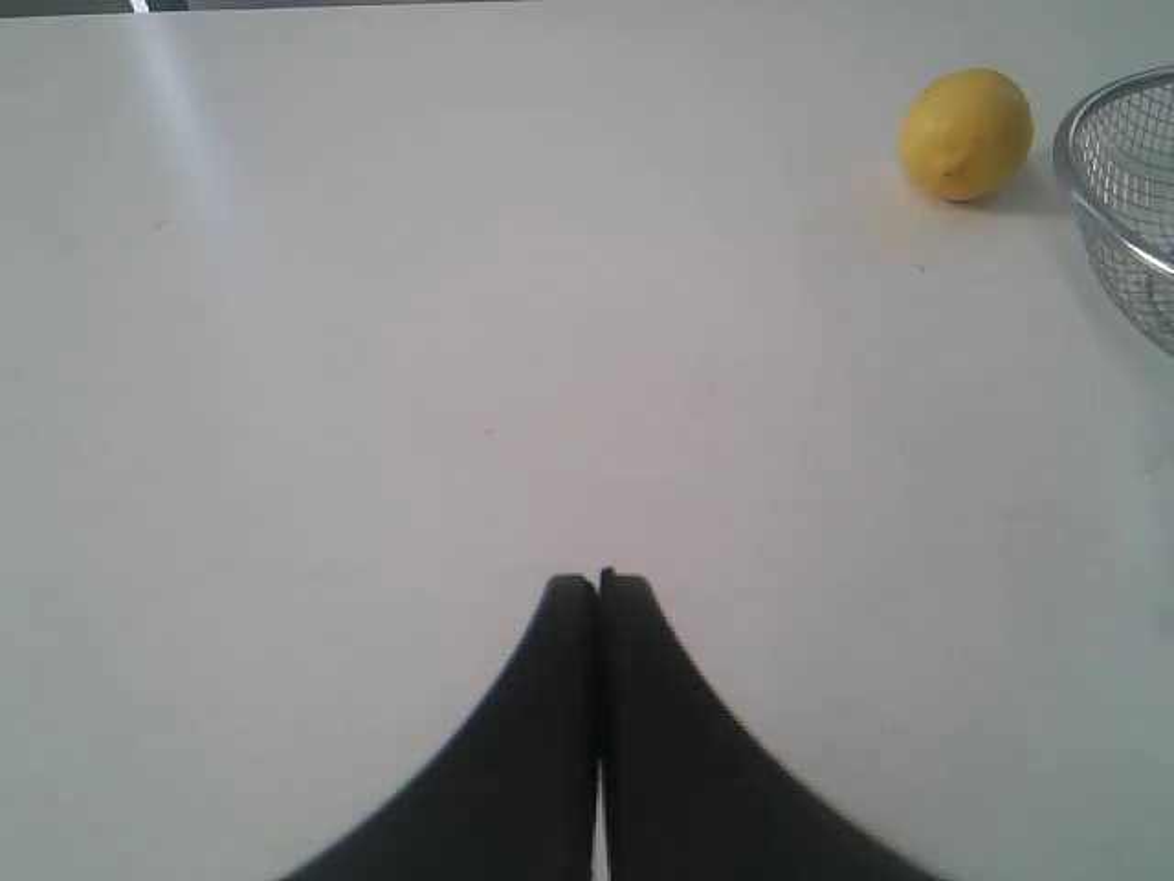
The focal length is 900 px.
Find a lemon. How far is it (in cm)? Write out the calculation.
Position in the image: (963, 131)
Edges: (966, 70), (966, 200)
Span in the image = 200 − 70 = 130 px
Actual span ≈ 5.3 cm
Depth = focal length × actual span / span in the image = 900 × 5.3 / 130 = 36.7 cm
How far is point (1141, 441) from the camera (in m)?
0.303
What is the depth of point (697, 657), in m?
0.245
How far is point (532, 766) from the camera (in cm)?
7.4
